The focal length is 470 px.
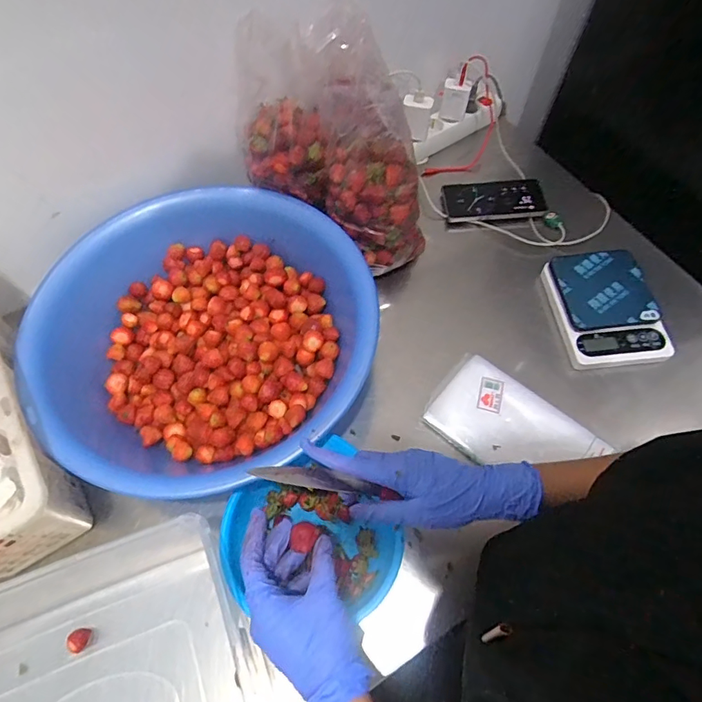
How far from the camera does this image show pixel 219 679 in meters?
0.484

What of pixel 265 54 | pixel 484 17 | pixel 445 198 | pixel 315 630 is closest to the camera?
pixel 315 630

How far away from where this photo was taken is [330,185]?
61.7 centimetres

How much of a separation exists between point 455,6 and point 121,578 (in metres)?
0.813

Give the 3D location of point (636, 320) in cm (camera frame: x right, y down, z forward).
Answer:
(40.0, -4.3, 65.2)

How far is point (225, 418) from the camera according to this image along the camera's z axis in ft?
1.805

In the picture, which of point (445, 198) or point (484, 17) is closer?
point (484, 17)

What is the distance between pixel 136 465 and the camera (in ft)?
1.700

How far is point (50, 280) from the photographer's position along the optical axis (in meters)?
0.574

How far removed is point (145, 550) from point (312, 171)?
0.507 m

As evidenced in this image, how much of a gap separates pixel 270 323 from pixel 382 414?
7.67 inches

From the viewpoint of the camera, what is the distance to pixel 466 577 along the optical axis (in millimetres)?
524

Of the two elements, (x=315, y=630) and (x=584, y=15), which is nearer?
(x=315, y=630)

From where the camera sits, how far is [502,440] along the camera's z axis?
0.580 metres

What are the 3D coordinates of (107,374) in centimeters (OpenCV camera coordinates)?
(-32.4, 3.1, 61.8)

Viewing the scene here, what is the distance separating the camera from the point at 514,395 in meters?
0.613

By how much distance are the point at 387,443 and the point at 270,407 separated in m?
0.157

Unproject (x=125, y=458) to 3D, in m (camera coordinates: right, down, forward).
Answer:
(-0.252, 0.120, 0.520)

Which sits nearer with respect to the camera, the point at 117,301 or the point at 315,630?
the point at 315,630

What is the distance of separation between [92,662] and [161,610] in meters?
0.080

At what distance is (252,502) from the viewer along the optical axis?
497 millimetres

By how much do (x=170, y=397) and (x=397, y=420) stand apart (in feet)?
0.959

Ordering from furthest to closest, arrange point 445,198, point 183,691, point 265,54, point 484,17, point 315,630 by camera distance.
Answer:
point 445,198 → point 484,17 → point 265,54 → point 183,691 → point 315,630
